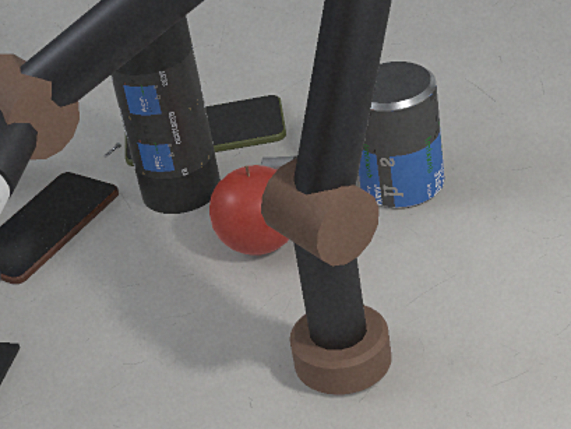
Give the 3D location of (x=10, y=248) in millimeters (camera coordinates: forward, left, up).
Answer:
(1218, 252, -30)

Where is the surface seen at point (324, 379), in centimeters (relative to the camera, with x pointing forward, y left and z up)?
(101.0, -2.9, -12.3)

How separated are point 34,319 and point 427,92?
385 mm

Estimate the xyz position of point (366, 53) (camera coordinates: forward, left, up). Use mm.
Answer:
(895, -53, 105)

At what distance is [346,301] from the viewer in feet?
3.231

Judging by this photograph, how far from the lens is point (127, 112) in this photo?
118.3cm

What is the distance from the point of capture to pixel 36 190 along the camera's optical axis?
51.25 inches

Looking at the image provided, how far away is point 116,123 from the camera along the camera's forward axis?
137.9cm

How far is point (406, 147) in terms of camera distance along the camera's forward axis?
1.152m

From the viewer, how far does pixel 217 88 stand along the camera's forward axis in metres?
1.404

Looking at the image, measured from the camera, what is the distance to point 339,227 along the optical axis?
3.059 ft

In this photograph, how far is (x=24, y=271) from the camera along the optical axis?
46.70 inches

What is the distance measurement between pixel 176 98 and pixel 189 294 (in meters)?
0.171

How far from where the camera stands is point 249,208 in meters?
1.124
